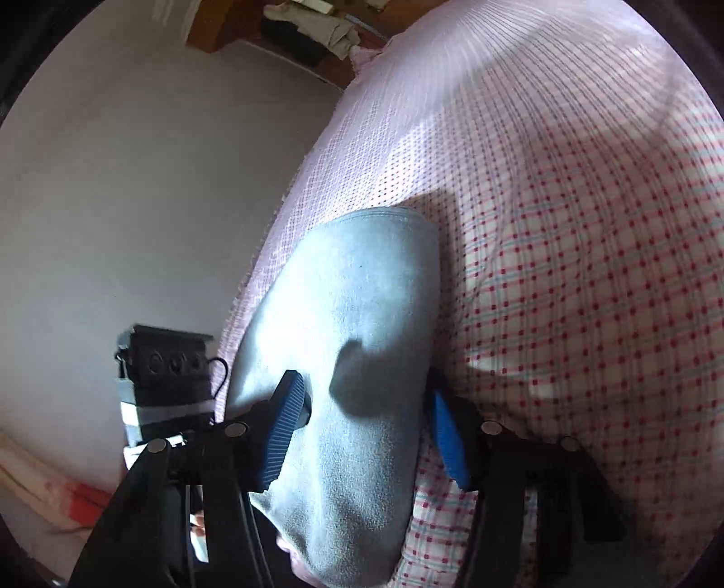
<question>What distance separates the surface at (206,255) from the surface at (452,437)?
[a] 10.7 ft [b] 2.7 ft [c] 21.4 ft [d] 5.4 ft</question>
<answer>[d]</answer>
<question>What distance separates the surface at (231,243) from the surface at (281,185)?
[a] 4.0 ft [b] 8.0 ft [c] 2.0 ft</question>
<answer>[c]</answer>
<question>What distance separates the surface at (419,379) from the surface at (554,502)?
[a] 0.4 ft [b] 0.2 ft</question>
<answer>[b]</answer>
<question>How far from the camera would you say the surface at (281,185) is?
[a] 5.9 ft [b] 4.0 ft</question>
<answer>[a]</answer>
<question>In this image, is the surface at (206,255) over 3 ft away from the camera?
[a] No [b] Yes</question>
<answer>[b]</answer>
